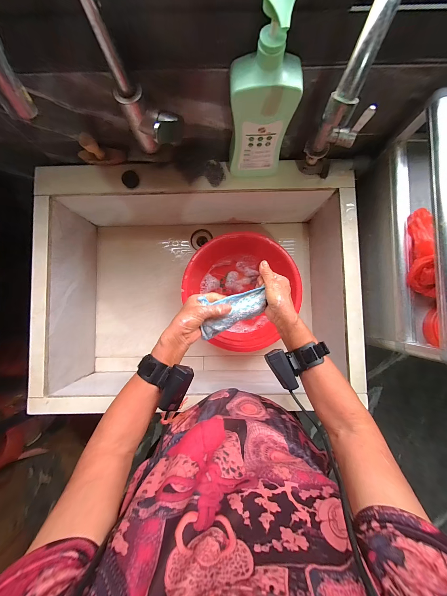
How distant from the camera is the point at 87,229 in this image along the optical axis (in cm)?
65.9

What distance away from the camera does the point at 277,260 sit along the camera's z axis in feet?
2.010

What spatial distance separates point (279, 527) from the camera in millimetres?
213

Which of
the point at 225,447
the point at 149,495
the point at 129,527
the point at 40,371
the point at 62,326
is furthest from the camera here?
the point at 62,326

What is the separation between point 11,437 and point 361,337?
123.1 centimetres

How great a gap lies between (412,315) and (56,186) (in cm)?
80.3

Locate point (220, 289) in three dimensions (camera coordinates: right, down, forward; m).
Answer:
(-0.008, -0.025, 0.684)

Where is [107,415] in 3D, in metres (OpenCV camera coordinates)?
(-0.173, 0.175, 0.343)

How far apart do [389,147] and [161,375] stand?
2.057ft

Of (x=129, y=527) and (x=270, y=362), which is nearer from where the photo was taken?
(x=129, y=527)

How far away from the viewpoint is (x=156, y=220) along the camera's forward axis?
685 mm

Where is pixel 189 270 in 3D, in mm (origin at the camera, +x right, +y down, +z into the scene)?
(-90, -72, 603)

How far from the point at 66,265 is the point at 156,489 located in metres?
0.532

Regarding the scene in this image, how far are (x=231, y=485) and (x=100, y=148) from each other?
645 millimetres

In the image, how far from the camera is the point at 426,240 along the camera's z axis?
1.315 ft

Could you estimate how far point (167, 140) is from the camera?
0.410 m

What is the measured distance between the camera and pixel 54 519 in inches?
9.32

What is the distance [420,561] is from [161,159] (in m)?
0.645

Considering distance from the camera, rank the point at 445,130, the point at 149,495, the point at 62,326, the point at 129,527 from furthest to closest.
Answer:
the point at 62,326 → the point at 445,130 → the point at 149,495 → the point at 129,527

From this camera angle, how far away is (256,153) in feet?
1.473

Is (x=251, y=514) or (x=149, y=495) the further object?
(x=149, y=495)

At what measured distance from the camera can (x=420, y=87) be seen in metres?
0.396
